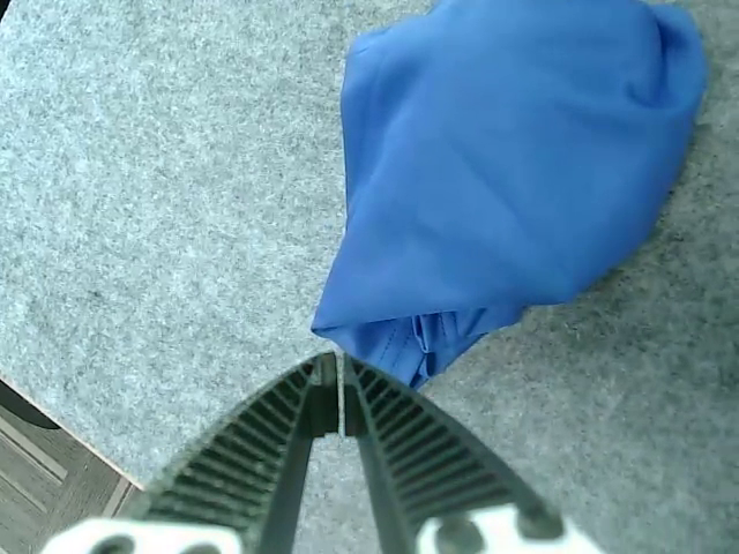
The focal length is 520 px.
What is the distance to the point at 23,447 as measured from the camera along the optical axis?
1.084 meters

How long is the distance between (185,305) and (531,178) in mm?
198

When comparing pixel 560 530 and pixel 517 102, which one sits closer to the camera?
pixel 560 530

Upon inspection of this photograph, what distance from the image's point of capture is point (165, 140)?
0.990ft

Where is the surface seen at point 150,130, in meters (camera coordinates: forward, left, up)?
(0.305, 0.126, 0.086)

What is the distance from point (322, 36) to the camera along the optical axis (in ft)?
0.921

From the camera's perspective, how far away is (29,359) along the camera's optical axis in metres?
0.310

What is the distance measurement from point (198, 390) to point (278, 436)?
0.201 meters

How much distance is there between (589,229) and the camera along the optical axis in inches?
7.52

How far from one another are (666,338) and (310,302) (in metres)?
0.167

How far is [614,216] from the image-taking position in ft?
0.627

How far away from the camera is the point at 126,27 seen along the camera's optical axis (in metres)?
0.312

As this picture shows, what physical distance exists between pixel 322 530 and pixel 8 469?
3.724 feet

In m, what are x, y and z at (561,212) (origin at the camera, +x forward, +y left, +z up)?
(0.190, -0.071, 0.024)

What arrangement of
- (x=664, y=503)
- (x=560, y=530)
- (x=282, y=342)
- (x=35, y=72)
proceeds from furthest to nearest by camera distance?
(x=35, y=72), (x=282, y=342), (x=664, y=503), (x=560, y=530)

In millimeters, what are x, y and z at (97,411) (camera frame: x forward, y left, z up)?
(297, 153, -76)

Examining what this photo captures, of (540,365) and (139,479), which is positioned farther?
(139,479)

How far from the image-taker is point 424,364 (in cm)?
24.2

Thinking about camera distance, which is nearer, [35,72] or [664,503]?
[664,503]

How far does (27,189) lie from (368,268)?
0.238 metres

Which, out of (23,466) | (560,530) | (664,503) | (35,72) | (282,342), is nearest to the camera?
(560,530)

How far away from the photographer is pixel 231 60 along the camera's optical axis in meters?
0.294

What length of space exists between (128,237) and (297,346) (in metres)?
0.122
